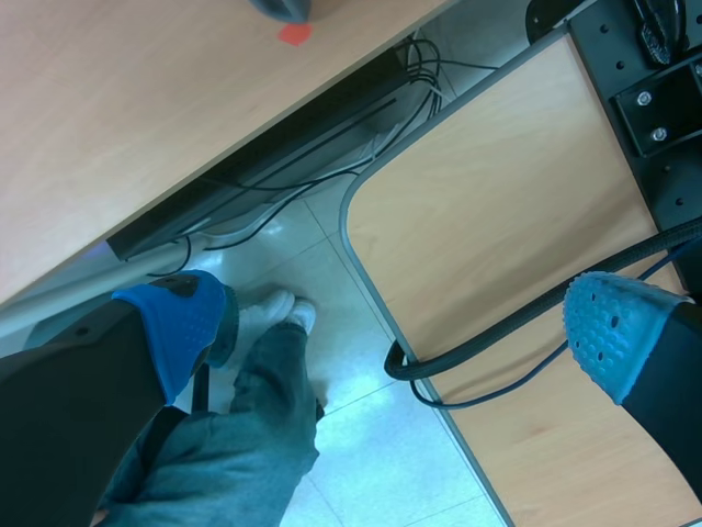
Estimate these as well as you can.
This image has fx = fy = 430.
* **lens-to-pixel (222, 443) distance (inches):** 30.9
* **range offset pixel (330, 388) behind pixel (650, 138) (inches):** 37.6
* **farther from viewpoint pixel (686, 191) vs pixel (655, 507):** pixel (655, 507)
